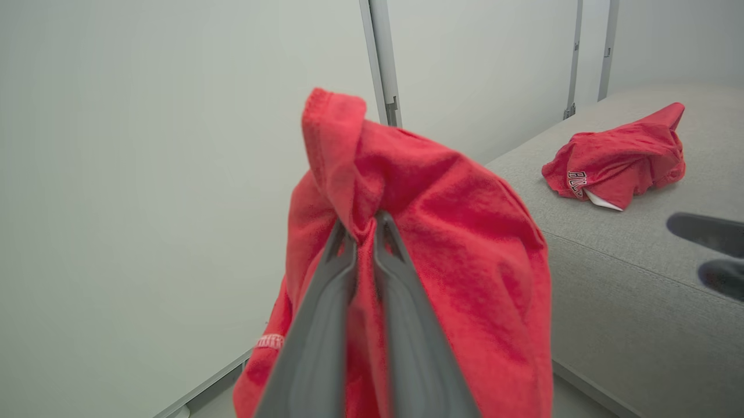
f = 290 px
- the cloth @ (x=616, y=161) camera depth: 388 millimeters
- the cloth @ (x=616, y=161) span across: 105 millimeters
